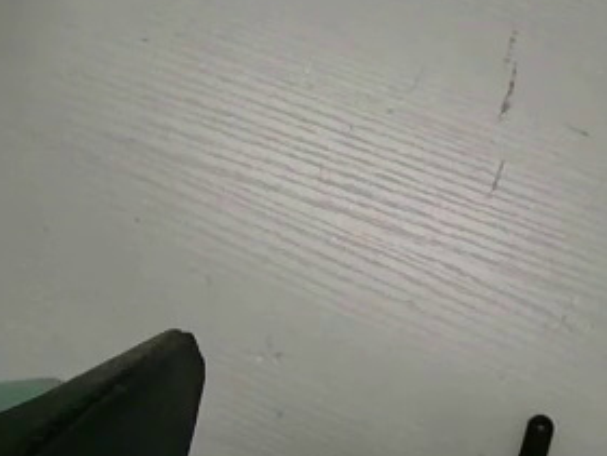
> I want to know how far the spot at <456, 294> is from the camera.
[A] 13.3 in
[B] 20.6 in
A
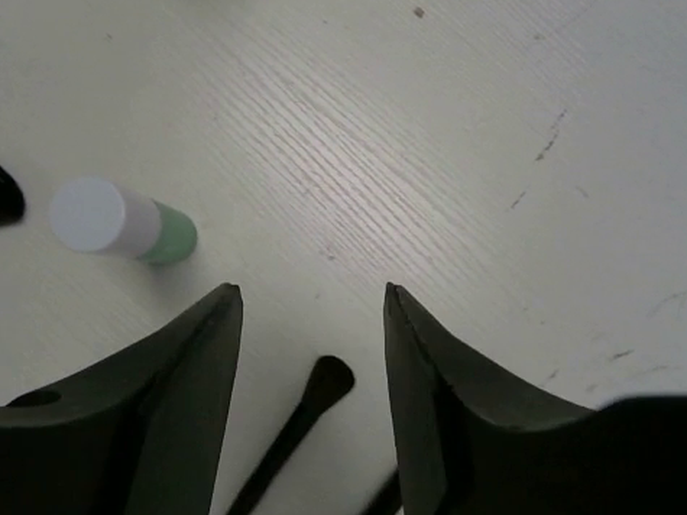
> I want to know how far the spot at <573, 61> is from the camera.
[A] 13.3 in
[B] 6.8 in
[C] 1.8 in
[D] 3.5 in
A
